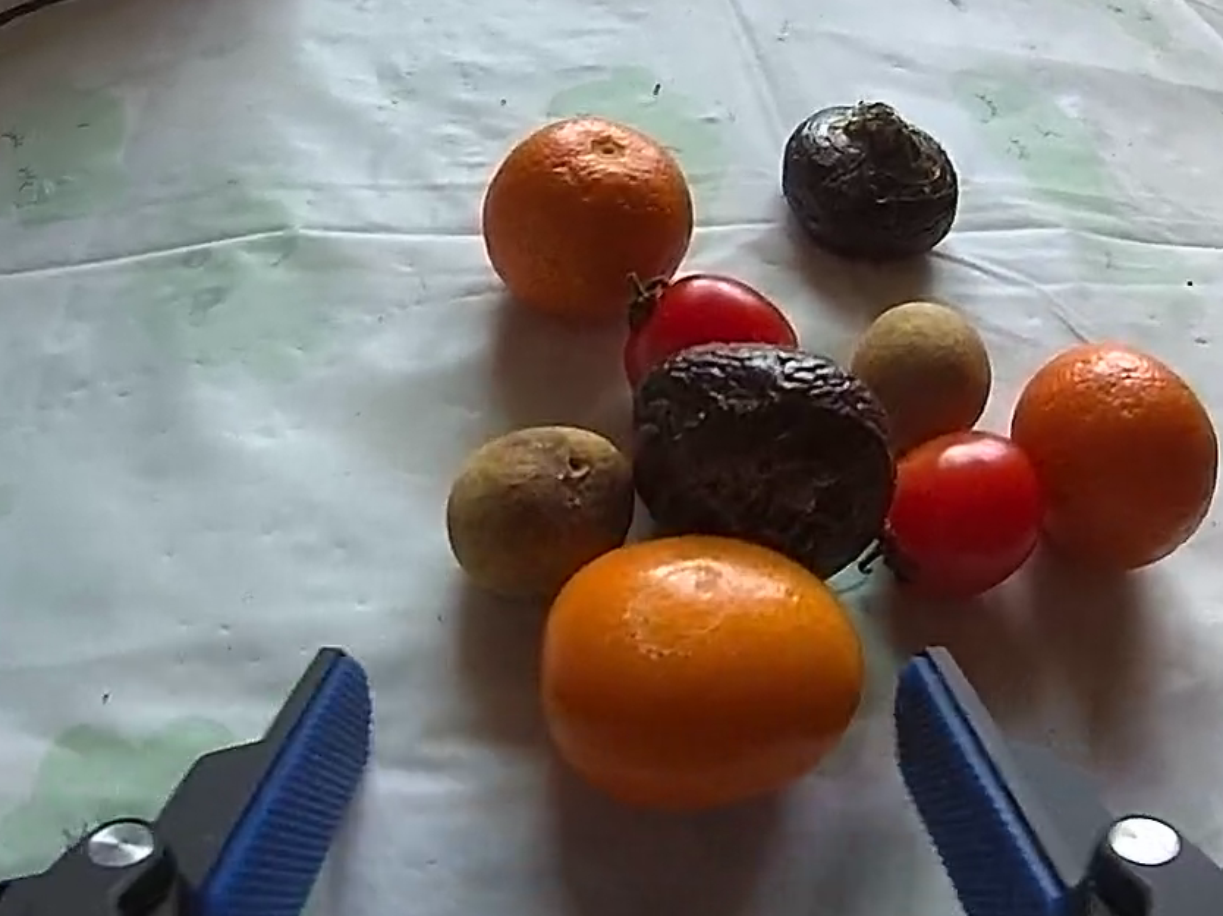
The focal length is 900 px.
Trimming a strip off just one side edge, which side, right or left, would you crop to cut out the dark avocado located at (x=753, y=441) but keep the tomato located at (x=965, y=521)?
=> Left
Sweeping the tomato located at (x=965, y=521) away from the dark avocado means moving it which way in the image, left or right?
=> Right
